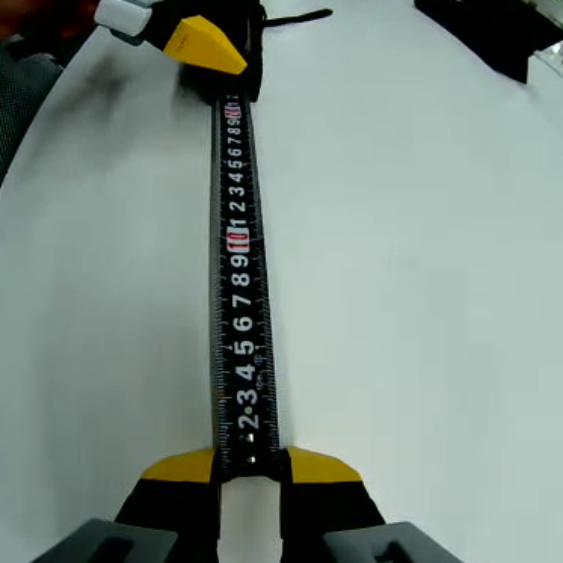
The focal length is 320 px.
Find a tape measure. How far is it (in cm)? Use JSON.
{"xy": [243, 369], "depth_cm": 11.7}
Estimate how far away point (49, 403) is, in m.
0.133
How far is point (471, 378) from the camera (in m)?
0.129
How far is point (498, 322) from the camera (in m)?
0.137
